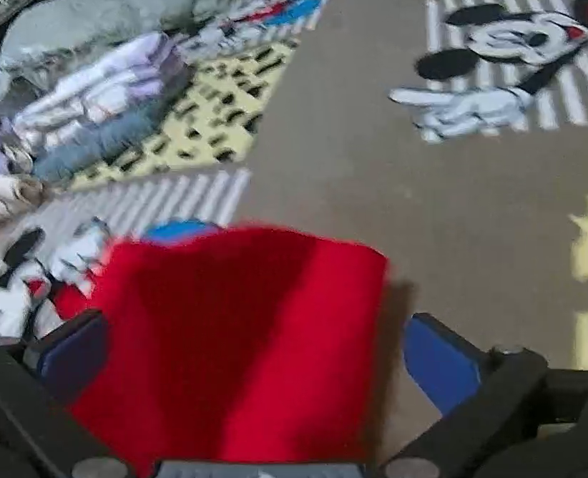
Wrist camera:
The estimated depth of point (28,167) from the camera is 26.1 in.
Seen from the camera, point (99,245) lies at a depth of 19.5 in.
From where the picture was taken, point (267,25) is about 29.7 in away.
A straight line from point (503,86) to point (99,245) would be 15.7 in long.
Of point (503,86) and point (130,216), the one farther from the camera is point (130,216).
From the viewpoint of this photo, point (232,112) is 22.8 in away.
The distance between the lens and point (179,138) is 23.1 in.
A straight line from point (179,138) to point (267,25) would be 11.1 in long.
